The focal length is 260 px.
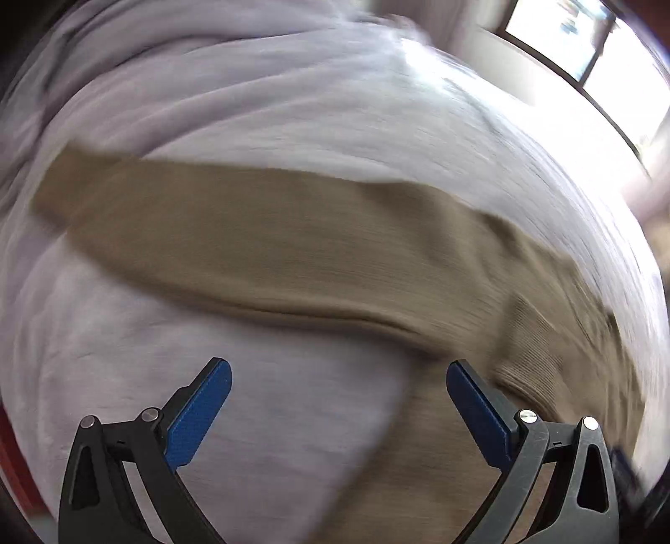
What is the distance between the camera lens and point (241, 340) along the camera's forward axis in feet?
0.396

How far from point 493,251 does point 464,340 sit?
0.094 meters

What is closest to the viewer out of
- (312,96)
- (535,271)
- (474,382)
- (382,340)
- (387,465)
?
(474,382)

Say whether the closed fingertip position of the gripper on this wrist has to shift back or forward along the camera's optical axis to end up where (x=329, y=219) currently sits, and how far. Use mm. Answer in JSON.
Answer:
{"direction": "forward", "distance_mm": 41}

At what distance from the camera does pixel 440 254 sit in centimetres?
17.6

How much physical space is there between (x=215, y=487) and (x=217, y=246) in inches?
5.22

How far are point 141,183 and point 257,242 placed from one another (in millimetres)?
127

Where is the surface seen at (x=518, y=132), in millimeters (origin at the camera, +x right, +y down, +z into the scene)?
(445, -372, 434)

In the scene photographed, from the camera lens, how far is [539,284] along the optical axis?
0.600ft

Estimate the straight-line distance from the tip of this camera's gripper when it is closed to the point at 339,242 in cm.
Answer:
7.0

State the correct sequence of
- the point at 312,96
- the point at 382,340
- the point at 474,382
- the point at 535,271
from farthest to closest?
1. the point at 312,96
2. the point at 535,271
3. the point at 382,340
4. the point at 474,382

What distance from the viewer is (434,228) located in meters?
0.188

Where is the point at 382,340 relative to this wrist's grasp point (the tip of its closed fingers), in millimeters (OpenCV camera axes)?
(25, -4, 6)

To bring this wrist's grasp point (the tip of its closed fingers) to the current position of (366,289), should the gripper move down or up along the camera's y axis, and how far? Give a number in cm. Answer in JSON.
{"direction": "up", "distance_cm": 3.2}

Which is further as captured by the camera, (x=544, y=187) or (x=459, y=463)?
(x=544, y=187)

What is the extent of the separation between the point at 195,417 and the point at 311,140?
23.5 cm

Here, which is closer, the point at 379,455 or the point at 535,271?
the point at 379,455

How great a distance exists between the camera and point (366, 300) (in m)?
0.147

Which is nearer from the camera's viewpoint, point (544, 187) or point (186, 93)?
point (186, 93)

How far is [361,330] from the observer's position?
0.137 m

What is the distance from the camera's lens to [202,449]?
0.090 metres

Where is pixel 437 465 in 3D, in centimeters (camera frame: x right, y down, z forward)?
(5.6, 9.9, 10.8)

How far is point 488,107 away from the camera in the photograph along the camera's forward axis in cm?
48.1

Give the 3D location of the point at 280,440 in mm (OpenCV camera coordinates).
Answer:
(-26, 72, 102)

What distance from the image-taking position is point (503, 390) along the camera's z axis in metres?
0.133

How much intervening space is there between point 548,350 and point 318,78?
0.471 m

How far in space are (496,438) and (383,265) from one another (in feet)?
0.397
